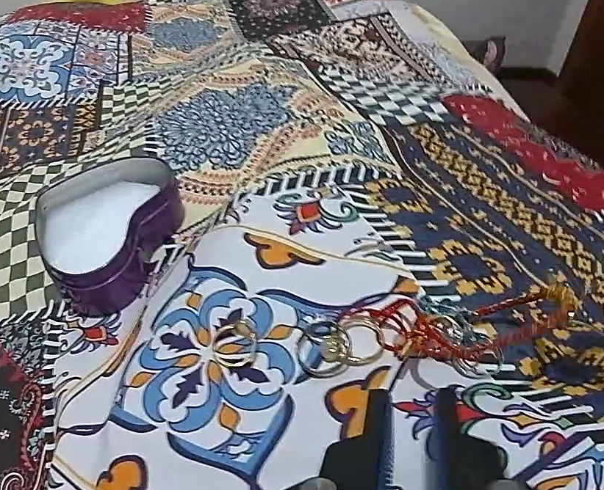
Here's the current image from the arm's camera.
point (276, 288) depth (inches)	8.1
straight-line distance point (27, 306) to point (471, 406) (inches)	10.5
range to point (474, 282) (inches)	7.7
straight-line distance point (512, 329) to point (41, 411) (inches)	9.2
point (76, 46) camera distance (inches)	20.8
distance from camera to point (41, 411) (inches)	7.6
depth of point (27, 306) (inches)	10.0
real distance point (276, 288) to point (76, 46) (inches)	21.2
